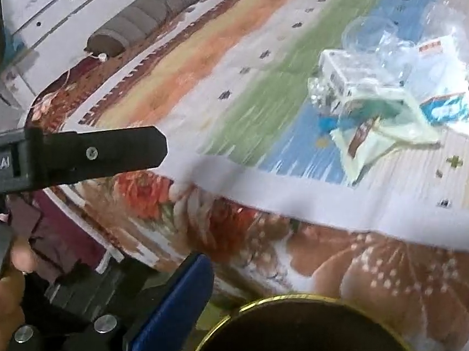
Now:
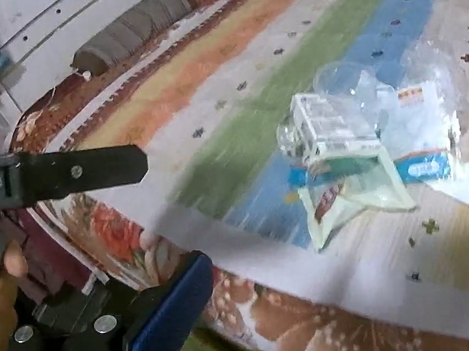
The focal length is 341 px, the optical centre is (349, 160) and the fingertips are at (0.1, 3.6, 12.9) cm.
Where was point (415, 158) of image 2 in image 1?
[437, 102]
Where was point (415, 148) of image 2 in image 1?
[437, 93]
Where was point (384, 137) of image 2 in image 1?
[407, 86]
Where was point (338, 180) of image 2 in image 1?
[369, 120]
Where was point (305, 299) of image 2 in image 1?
[341, 229]
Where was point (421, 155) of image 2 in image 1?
[442, 98]
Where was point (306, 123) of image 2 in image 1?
[336, 72]
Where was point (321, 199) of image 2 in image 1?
[355, 134]
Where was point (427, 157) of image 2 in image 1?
[449, 100]
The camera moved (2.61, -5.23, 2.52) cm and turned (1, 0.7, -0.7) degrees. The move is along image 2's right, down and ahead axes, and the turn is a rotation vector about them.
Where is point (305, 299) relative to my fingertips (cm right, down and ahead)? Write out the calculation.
Match in image 1: (341, 229)
Lens distortion: too large to triangulate
Estimated depth ≈ 27.1 cm
Right of the camera ≈ -3.7 cm
Down from the camera ≈ 11.9 cm
From the fingertips = (right, down, depth) - fingertips = (-3.7, 11.9, 27.1) - (0.1, 3.6, 12.9) = (-3.8, 8.3, 14.2) cm
Between the fingers? no
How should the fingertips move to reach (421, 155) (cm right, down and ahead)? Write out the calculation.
Match in image 1: (442, 98)
Lens distortion: small
With the camera's turn undone = (442, 98) rotated by (-1, -0.7, 0.7) degrees = (438, 105)
Disparity in y = 105 - 155 = -50 px
Pixels from centre = 105 - 160 = -55 px
Depth = (focal length × move down - pixels from centre × move ahead) / disparity = (341 × (-5.23) - (-55) × 2.52) / (-50) = (-1783.43 - (-138.6)) / (-50) = -1644.83 / (-50) = 32.9 cm
Right of the camera = (x - centre x) × depth / focal length = (421 - 349) × 32.9 / 341 = 6.9 cm
Down from the camera = (y - centre y) × depth / focal length = (155 - 160) × 32.9 / 341 = -0.5 cm
From the fingertips = (right, down, depth) - fingertips = (6.9, -0.5, 32.9) - (0.1, 3.6, 12.9) = (6.8, -4.1, 20.0) cm
Between the fingers? no
